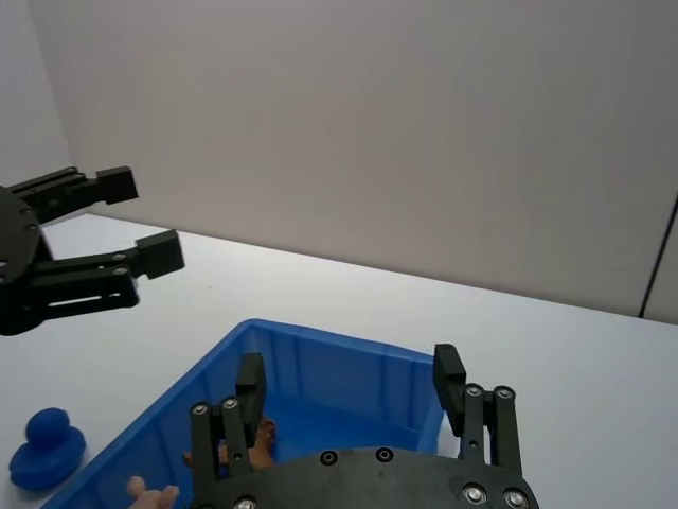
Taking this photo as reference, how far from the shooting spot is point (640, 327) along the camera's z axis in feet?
1.415

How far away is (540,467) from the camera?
0.301m

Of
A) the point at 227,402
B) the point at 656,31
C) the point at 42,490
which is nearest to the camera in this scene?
the point at 227,402

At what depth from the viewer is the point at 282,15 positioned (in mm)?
502

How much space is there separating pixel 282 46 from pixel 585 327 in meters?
0.477

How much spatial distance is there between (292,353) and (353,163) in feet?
0.939

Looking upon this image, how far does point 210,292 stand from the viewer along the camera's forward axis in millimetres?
538

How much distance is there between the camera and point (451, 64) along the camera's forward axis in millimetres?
447

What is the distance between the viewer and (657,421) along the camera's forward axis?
0.331m

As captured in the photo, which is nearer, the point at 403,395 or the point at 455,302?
the point at 403,395

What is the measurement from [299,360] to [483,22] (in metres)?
0.378

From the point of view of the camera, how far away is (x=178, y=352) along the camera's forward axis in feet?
1.429

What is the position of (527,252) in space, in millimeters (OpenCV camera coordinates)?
(225, -2, 494)

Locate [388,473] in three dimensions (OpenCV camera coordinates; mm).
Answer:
(12, 51, 98)

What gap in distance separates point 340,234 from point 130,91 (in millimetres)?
403

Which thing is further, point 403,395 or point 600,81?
point 600,81

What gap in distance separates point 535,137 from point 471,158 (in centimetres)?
6.9

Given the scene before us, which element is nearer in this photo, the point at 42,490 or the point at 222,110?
the point at 42,490

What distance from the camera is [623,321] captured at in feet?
1.453

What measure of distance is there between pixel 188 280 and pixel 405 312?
0.969ft

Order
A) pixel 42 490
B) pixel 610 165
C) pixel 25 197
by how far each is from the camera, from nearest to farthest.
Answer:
pixel 25 197
pixel 42 490
pixel 610 165

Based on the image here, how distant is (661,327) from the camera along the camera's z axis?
430mm

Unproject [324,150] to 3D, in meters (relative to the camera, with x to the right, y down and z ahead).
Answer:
(-0.017, -0.138, 0.550)
